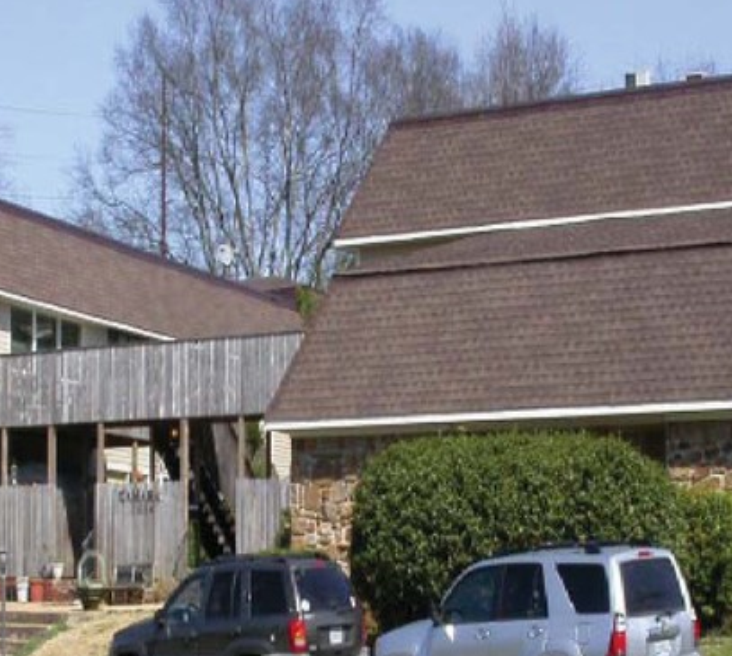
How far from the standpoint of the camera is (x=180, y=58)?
6358 cm

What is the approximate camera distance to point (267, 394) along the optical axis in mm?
35197

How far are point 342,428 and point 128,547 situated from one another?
8.68 metres

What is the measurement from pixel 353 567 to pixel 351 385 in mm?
3249

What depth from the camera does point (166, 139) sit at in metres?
63.1

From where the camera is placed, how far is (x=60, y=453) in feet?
132

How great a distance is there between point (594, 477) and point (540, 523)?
0.89 meters

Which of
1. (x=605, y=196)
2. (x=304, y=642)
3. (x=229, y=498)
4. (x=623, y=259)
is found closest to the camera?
(x=304, y=642)

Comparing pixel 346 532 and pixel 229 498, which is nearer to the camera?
pixel 346 532

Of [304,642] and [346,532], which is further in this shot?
[346,532]

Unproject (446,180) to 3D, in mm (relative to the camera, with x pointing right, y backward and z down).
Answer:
(1438, -34040, -2627)

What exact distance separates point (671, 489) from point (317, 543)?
21.1ft

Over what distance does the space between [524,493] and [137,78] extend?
42987 mm

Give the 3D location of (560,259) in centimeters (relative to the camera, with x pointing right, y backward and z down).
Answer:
(282, -2770, -99)

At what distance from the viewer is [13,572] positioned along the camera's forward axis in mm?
36463

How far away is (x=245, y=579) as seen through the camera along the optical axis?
2097 cm

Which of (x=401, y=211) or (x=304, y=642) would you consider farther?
(x=401, y=211)

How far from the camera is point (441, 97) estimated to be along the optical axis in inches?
2533

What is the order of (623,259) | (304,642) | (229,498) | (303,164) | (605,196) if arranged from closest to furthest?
(304,642) → (623,259) → (605,196) → (229,498) → (303,164)

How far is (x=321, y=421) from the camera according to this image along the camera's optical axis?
90.8ft

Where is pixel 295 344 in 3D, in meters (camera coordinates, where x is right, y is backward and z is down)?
(-1.30, -34.95, 0.30)

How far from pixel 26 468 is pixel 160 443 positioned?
10.2ft

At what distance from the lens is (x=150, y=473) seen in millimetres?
41518
